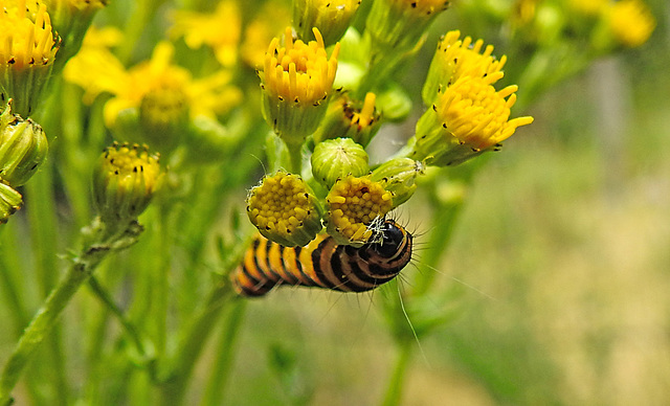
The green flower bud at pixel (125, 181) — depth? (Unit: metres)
0.09m

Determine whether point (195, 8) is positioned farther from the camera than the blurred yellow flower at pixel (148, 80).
Yes

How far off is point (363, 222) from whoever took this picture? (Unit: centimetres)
8cm

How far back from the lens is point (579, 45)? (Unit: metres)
0.15m

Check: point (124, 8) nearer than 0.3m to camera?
Yes

